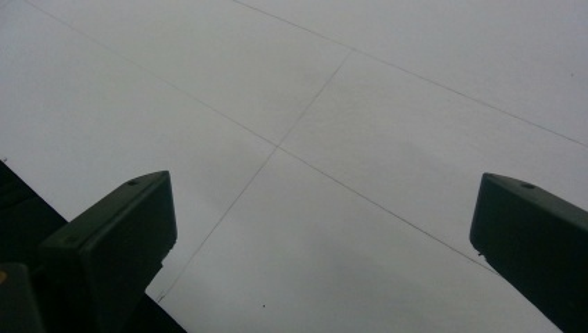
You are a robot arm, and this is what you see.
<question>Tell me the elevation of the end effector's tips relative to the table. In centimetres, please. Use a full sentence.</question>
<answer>To bring its tips level with the table, the hand must descend 6.1 centimetres.</answer>
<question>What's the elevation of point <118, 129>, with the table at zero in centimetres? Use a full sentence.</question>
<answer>Point <118, 129> is 0.0 centimetres above the table.</answer>
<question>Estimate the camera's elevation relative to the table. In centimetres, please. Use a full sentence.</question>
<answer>The camera is 16.7 centimetres above the table.</answer>
